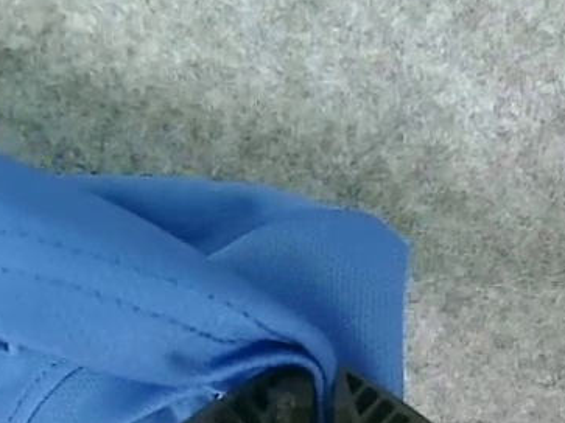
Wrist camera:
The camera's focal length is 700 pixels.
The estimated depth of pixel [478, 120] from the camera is 19.1 cm.
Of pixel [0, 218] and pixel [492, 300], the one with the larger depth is pixel [492, 300].
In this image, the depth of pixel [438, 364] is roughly 19.5 cm.
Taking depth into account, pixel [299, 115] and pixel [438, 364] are 8.0 cm apart.
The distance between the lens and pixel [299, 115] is 19.0 cm.
